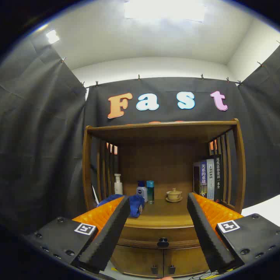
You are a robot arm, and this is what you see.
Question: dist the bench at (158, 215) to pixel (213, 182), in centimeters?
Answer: 29.8cm.

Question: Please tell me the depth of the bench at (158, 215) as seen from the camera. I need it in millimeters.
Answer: 441mm.

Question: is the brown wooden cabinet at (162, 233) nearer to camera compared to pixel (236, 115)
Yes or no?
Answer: Yes.

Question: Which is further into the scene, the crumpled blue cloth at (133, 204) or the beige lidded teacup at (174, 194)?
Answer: The beige lidded teacup.

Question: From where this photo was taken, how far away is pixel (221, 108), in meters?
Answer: 1.430m.

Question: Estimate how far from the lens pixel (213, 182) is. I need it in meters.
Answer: 0.472m.

